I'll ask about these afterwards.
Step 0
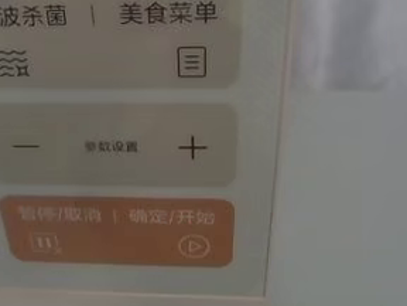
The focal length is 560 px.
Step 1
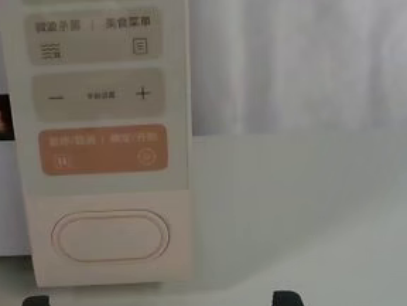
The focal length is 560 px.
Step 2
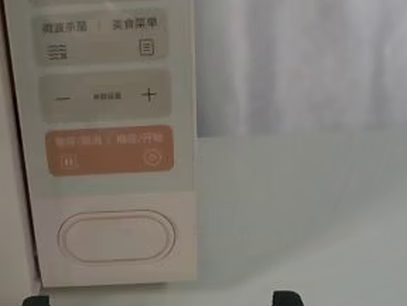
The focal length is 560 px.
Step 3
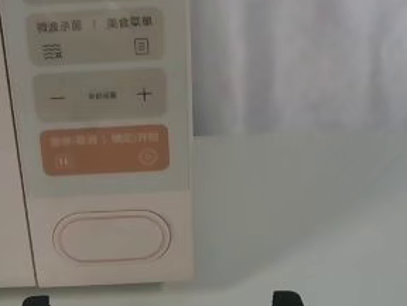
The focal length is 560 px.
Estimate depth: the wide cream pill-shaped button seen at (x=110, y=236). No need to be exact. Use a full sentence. Seen from the camera, the wide cream pill-shaped button seen at (x=110, y=236) lies at a depth of 270 millimetres.
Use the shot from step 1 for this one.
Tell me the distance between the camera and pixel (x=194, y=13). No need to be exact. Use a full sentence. The distance between the camera and pixel (x=194, y=13) comes out to 536 millimetres.
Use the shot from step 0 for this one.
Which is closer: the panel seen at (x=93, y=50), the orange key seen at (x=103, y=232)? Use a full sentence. Of the panel seen at (x=93, y=50) and the orange key seen at (x=103, y=232), the one in front from the camera's view is the panel.
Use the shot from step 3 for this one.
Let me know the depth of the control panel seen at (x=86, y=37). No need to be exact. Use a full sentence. The control panel seen at (x=86, y=37) lies at roughly 230 millimetres from the camera.
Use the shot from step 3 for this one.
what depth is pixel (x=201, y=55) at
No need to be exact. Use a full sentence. Pixel (x=201, y=55) sits 554 millimetres from the camera.
